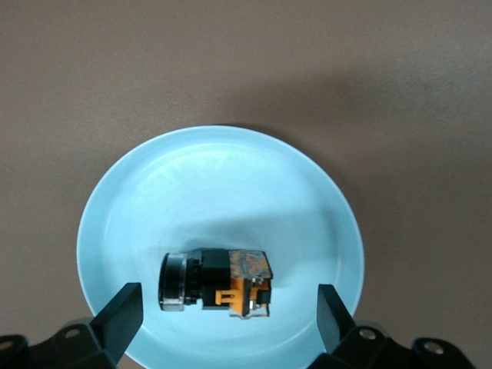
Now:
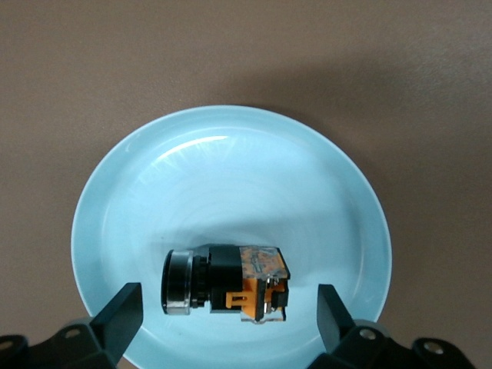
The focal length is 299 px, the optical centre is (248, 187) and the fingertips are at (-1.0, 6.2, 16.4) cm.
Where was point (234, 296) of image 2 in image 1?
[223, 294]
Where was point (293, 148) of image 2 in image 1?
[276, 163]
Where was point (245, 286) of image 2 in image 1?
[233, 285]
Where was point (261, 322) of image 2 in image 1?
[247, 317]
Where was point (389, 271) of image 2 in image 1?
[362, 272]
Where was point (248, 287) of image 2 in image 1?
[236, 286]
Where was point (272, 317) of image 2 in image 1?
[257, 313]
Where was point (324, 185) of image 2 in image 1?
[304, 195]
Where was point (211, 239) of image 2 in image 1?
[203, 243]
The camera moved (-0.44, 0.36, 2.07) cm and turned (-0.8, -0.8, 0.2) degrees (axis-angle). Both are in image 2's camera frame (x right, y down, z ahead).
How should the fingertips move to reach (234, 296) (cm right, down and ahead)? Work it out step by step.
Match in image 1: (223, 294)
Lens distortion: small
Without the rotation = (223, 294) rotated by (0.8, 0.8, -0.2) degrees = (228, 289)
Disparity in y = 289 − 296 = -7 px, too small to triangulate
Depth by eye ≈ 15.5 cm
Right of the camera = (x − centre x) × depth / focal length = (234 − 248) × 15.5 / 299 = -0.7 cm
Down from the camera = (y − centre y) × depth / focal length = (296 − 187) × 15.5 / 299 = 5.7 cm
From the fingertips = (right, down, depth) − fingertips = (-0.7, 5.7, 15.5) − (-1.0, 6.2, 16.4) = (0.3, -0.5, -0.9) cm
Is that point where the fingertips would close? yes
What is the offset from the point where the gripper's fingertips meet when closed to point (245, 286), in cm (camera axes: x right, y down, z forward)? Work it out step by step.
Match in image 1: (233, 285)
Lens distortion: small
Without the rotation = (233, 285) rotated by (0.8, 0.8, -0.2) degrees = (238, 280)
Disparity in x = 238 − 245 = -7 px, too small to triangulate
Depth by eye ≈ 15.5 cm
Right of the camera = (x − centre x) × depth / focal length = (245 − 248) × 15.5 / 299 = -0.2 cm
Down from the camera = (y − centre y) × depth / focal length = (286 − 187) × 15.5 / 299 = 5.1 cm
From the fingertips = (right, down, depth) − fingertips = (-0.2, 5.1, 15.5) − (-1.0, 6.2, 16.4) = (0.8, -1.1, -0.9) cm
Is that point where the fingertips would close? maybe
